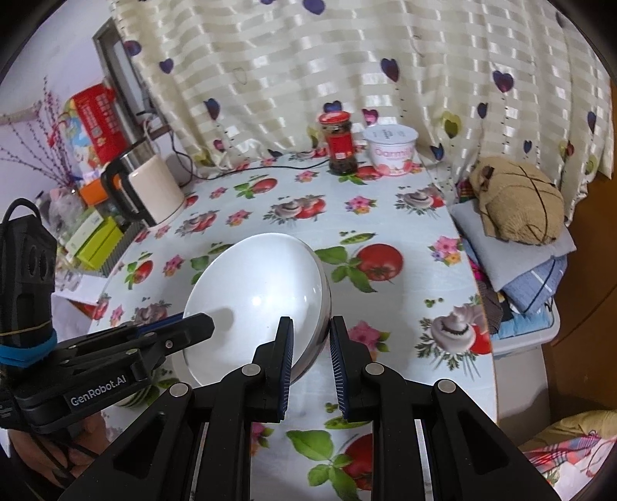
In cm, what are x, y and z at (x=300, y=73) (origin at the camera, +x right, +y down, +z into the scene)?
(-1.6, -42.9, 41.3)

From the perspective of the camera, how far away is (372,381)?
0.072 meters

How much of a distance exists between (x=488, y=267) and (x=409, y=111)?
41.2 centimetres

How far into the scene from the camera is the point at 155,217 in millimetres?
521

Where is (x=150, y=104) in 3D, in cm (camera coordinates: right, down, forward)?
(-50.8, -51.0, 51.3)

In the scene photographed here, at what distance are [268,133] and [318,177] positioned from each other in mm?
198

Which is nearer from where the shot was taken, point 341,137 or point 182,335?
point 182,335

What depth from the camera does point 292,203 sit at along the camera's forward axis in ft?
1.492

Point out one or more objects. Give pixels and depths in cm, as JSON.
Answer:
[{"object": "curtain", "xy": [308, 69], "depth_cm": 39.7}]

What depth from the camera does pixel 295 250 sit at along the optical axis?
0.158 meters

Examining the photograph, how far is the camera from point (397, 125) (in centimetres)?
43.0

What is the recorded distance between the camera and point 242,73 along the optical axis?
41.4 cm

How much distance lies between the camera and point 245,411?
0.204ft

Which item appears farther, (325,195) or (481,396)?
(325,195)

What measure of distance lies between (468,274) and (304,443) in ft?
0.917

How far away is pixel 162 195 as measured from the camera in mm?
510

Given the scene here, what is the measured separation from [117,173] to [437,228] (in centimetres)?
68.0

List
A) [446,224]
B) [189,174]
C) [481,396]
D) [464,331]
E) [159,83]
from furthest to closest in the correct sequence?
[189,174] → [159,83] → [446,224] → [464,331] → [481,396]
